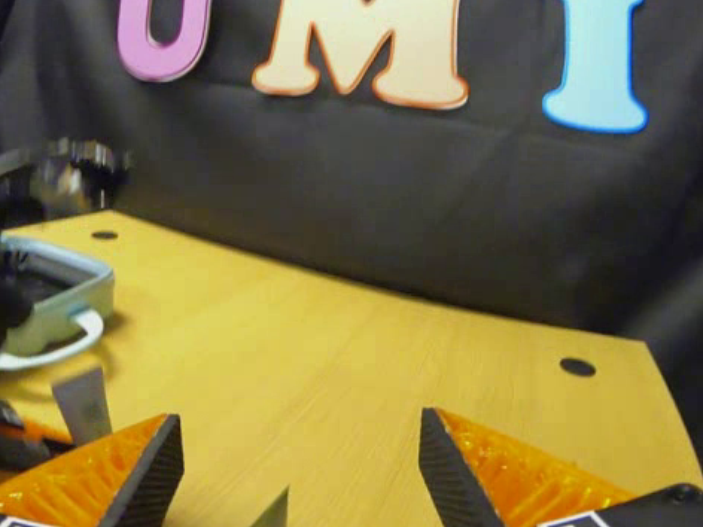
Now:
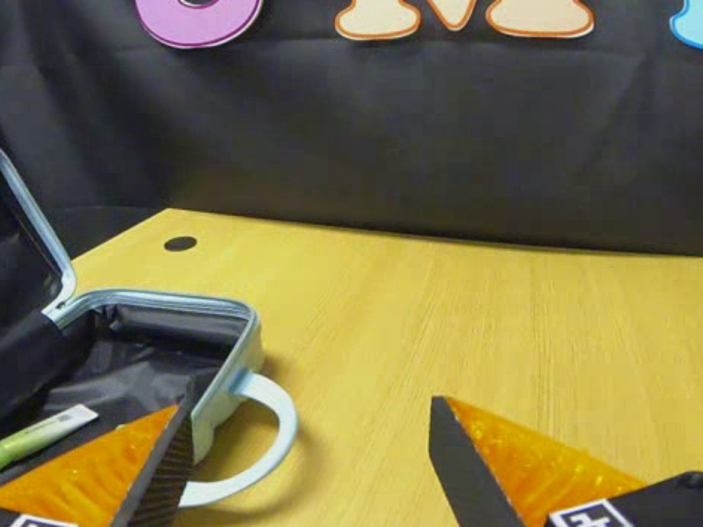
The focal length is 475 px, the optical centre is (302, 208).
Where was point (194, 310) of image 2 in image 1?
[74, 264]
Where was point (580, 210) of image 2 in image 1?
[431, 260]
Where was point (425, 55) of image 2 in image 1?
[318, 111]
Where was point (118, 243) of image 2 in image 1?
[57, 225]
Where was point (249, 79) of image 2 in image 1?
[185, 112]
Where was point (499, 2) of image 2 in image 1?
[386, 72]
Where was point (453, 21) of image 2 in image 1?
[344, 85]
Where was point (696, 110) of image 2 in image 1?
[562, 182]
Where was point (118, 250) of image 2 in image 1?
[54, 230]
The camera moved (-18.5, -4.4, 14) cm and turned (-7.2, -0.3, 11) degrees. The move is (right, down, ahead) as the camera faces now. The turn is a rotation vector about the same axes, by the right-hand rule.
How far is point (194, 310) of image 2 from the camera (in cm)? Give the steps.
Match in image 1: (74, 264)
Lens distortion: too large to triangulate
Estimated depth ≈ 46.5 cm
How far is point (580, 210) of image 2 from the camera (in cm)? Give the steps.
Match in image 1: (431, 260)
Lens distortion: too large to triangulate
Estimated depth ≈ 61.2 cm
